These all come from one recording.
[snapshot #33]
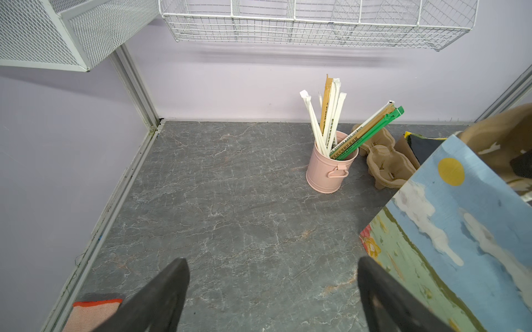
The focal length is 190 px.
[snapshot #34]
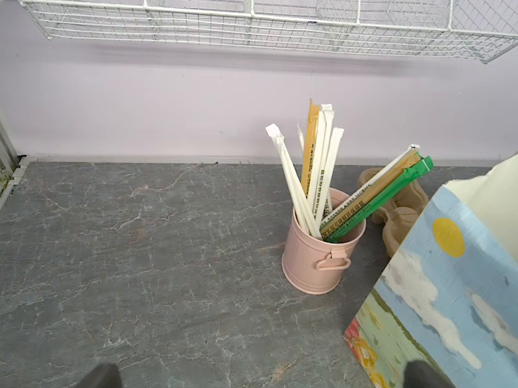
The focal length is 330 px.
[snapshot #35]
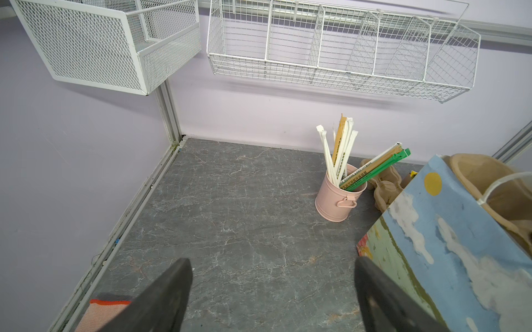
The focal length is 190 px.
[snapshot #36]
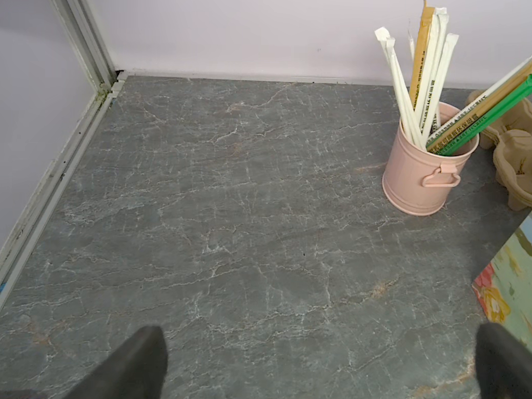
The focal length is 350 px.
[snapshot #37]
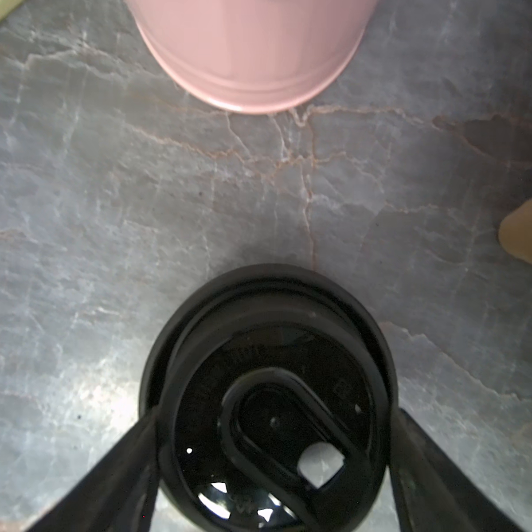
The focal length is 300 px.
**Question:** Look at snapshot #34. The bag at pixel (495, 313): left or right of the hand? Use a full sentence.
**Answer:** The lateral correction needed for the bag at pixel (495, 313) is to the right.

